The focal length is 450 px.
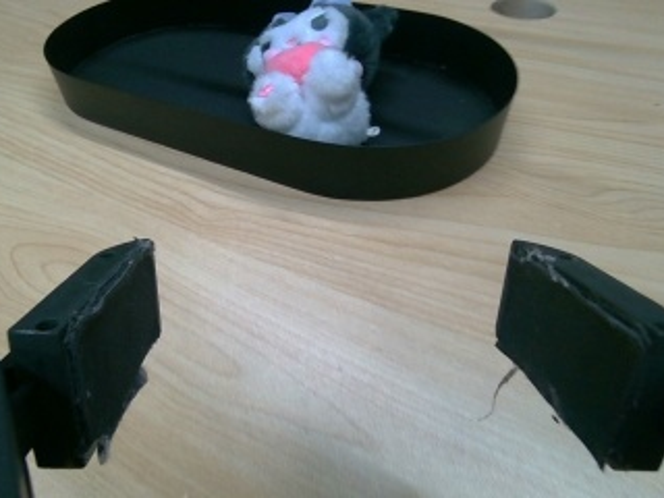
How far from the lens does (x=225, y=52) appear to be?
1.044 feet

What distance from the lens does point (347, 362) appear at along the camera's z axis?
157 millimetres

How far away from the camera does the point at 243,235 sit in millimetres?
198

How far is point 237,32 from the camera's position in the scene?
1.114ft

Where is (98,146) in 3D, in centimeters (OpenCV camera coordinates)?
(-13.2, -5.8, 24.4)

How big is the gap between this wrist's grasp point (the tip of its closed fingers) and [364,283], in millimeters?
70

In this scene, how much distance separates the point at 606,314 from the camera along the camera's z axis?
7.3 cm

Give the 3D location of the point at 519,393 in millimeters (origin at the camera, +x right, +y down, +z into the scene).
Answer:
(60, 46, 151)

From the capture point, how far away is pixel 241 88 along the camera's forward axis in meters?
0.283

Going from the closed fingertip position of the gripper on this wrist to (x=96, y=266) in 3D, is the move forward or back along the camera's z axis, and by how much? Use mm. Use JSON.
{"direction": "back", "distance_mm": 34}

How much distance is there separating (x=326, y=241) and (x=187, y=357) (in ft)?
0.248

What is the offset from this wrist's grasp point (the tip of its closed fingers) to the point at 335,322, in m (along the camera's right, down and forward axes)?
(0.002, 0.021, 0.055)

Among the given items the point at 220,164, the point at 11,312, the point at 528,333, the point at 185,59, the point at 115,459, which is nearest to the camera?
the point at 528,333

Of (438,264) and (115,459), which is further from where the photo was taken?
(438,264)

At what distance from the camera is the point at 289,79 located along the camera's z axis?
0.679ft

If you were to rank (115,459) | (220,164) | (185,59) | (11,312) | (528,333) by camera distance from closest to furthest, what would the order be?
(528,333) → (115,459) → (11,312) → (220,164) → (185,59)

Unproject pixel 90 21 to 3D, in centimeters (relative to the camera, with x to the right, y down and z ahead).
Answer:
(-17.4, -16.4, 30.8)

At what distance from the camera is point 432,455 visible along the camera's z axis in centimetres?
13.7

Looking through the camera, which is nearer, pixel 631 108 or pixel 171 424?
pixel 171 424

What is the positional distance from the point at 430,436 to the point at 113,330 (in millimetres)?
104

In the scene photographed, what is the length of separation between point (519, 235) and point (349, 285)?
7.8cm

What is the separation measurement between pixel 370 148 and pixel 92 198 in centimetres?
13.7

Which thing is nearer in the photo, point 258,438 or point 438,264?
point 258,438

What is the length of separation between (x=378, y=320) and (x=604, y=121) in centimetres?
18.9

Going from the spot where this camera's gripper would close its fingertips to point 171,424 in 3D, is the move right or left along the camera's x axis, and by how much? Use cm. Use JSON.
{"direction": "left", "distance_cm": 5.0}

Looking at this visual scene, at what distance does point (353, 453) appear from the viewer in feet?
0.446
